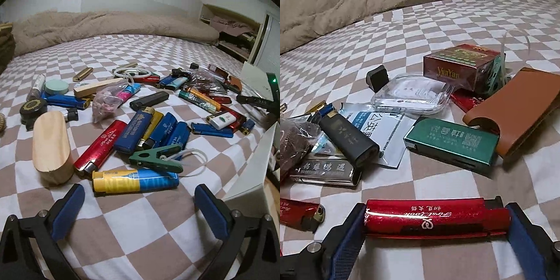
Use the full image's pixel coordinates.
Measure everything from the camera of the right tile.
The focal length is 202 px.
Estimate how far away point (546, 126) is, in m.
0.143
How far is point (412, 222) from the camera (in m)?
0.100
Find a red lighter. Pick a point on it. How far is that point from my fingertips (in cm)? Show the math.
Where the fingertips would meet: at (439, 208), depth ≈ 12.9 cm
Red lighter: at (435, 218), depth ≈ 10.0 cm
Ahead = object depth − fingertip depth = 10.0 − 12.9 = -2.9 cm
Right of the fingertips ≈ -0.2 cm
Down from the fingertips ≈ -0.2 cm
Distance = √(ahead² + right² + down²) = √((-2.9)² + (-0.2)² + (-0.2)²) = 2.9 cm
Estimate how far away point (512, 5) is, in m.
0.501
